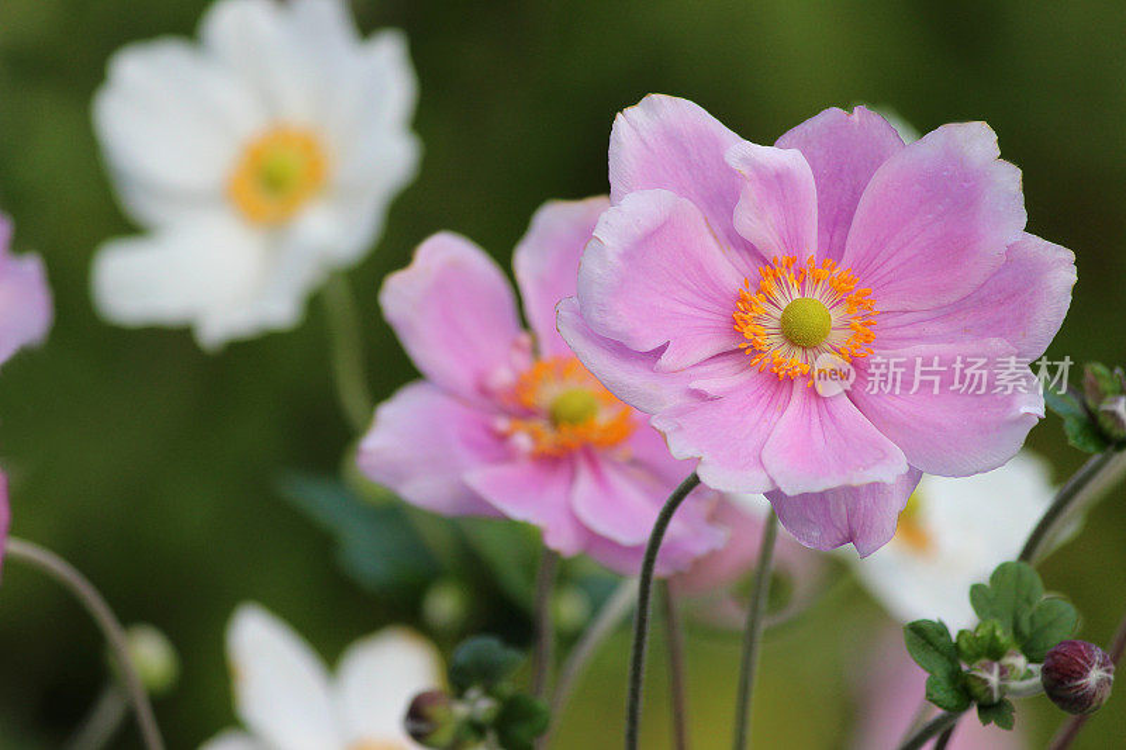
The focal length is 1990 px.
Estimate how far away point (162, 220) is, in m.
0.49
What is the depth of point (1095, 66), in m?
0.55
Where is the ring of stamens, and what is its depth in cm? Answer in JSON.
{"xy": [804, 315], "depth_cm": 26.9}
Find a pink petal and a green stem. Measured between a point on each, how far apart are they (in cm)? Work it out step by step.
Pink petal: at (997, 304), depth ≈ 26.3 cm
Green stem: at (753, 629), depth ≈ 28.1 cm
Gap in the image plane ≈ 5.5 cm
Depth gap = 28.1 - 26.3 = 1.8 cm
Distance = √(gap in the image plane² + depth gap²) = √(5.5² + 1.8²) = 5.8 cm
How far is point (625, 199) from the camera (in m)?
0.25
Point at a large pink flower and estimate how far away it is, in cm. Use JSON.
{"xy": [817, 294], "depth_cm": 27.9}
